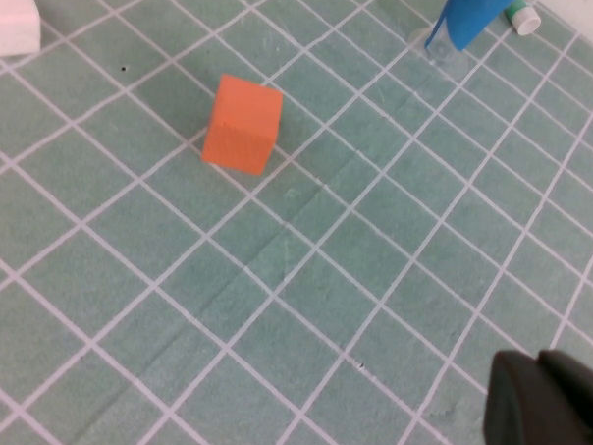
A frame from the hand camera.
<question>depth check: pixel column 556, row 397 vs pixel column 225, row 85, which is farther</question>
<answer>pixel column 225, row 85</answer>
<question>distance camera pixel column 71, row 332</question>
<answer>277 millimetres</answer>
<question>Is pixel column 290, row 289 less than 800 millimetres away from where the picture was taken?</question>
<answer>yep</answer>
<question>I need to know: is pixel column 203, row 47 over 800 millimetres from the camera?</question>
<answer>nope</answer>
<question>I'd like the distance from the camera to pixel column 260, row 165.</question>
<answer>347 millimetres</answer>
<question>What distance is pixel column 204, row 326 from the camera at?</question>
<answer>298 millimetres</answer>
